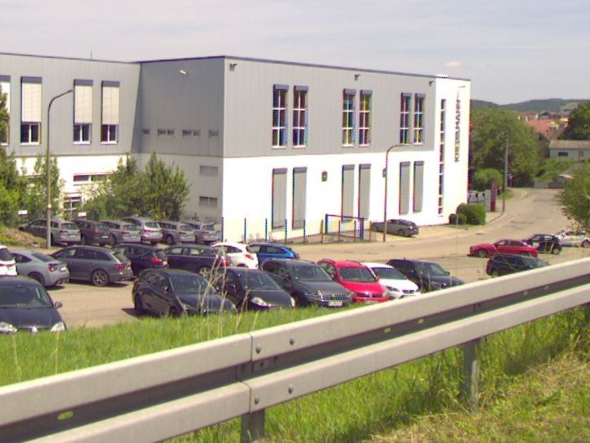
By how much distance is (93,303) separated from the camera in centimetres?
2589

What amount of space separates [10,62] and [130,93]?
1308cm

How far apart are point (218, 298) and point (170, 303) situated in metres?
1.34

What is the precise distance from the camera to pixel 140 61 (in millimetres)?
69815

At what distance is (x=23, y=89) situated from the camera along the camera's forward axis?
196ft

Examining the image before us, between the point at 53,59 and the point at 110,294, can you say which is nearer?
the point at 110,294

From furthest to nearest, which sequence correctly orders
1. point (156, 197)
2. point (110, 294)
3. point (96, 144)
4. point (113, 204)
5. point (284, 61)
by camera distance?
point (284, 61) → point (96, 144) → point (156, 197) → point (113, 204) → point (110, 294)

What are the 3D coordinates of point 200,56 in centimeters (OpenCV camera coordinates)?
(-763, -1301, 6563)

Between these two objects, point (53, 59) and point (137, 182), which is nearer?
point (137, 182)

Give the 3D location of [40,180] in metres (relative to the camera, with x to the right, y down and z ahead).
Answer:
(-16.67, -2.48, 51.23)

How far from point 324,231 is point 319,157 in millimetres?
6666

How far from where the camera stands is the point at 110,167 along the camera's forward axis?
6815 centimetres

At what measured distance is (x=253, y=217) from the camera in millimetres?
68981

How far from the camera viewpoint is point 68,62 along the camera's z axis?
207ft

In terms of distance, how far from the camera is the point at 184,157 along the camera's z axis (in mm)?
67751

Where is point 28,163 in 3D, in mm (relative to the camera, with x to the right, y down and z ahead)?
(-20857, -4249, 60931)

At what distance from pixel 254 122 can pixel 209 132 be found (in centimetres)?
419

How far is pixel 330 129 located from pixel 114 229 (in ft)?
107

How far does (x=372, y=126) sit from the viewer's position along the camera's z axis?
273 feet

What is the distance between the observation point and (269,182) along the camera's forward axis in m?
70.3

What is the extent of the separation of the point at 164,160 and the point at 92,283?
128ft

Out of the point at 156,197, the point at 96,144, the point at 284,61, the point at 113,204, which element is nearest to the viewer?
the point at 113,204

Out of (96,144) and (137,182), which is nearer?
(137,182)
